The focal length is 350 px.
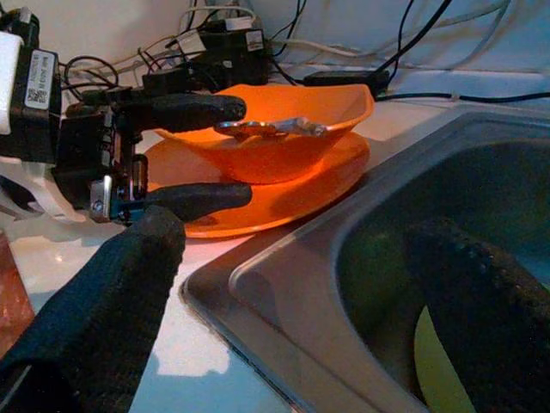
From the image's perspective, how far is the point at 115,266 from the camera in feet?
0.226

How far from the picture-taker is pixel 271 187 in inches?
11.72

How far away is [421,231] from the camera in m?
0.092

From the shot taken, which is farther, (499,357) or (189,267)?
(189,267)

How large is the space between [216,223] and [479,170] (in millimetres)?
284

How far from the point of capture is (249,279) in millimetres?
205

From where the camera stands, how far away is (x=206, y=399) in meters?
0.146

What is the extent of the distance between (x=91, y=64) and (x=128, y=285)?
2.515 feet

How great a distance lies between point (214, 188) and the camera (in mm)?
221

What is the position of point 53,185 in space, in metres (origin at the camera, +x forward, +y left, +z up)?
(0.191, 0.122, 0.010)

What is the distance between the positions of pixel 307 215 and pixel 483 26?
0.369 m

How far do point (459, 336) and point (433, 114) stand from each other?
41.8cm

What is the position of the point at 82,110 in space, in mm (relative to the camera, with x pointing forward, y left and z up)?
(212, 117, 57)

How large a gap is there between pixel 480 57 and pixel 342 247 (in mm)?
378

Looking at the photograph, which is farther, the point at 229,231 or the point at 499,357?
the point at 229,231

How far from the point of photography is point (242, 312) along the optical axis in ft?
0.598

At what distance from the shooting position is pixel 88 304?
0.199ft

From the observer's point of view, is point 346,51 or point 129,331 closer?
point 129,331

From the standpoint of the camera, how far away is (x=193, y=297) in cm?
19.5

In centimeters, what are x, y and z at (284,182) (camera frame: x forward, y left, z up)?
(30.0, -0.9, 1.7)

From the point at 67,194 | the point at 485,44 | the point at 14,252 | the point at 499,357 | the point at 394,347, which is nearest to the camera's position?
the point at 499,357

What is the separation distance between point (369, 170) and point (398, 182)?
29 mm

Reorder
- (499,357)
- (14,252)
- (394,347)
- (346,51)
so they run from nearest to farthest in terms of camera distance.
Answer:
(499,357)
(14,252)
(394,347)
(346,51)
